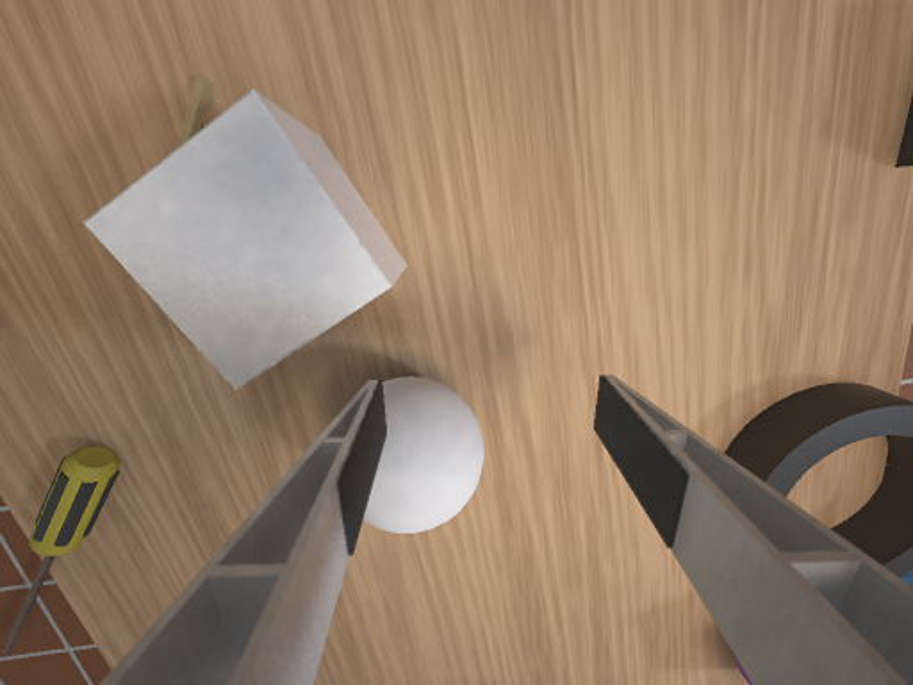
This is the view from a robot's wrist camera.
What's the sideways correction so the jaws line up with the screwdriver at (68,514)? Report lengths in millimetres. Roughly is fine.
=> left by 172 millimetres
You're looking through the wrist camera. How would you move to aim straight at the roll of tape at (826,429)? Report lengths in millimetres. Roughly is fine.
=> right by 142 millimetres / down by 32 millimetres
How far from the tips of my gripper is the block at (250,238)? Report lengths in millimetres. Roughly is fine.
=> 78 millimetres
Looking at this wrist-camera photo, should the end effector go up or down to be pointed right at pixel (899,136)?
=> up
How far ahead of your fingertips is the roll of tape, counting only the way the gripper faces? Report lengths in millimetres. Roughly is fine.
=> 36 millimetres
